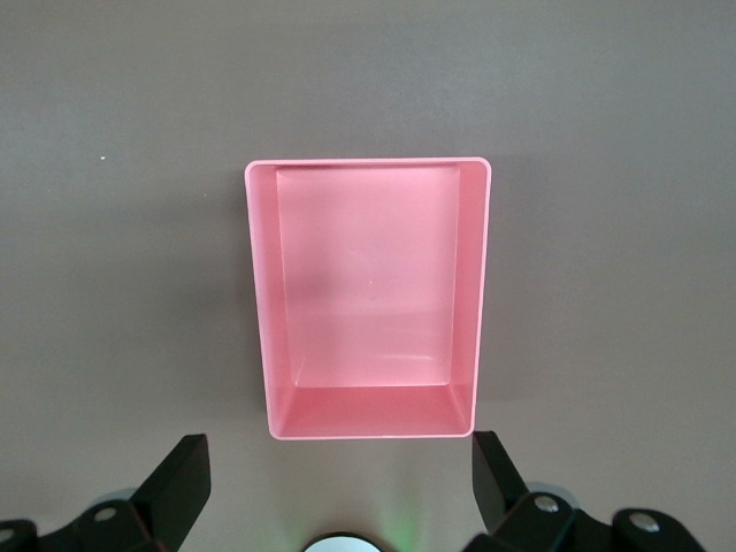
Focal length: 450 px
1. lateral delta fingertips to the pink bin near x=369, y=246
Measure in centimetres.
For the pink bin near x=369, y=246: 1.3 centimetres right.
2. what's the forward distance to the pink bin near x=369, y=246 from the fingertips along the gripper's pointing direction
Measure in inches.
15.7 inches from the fingertips.
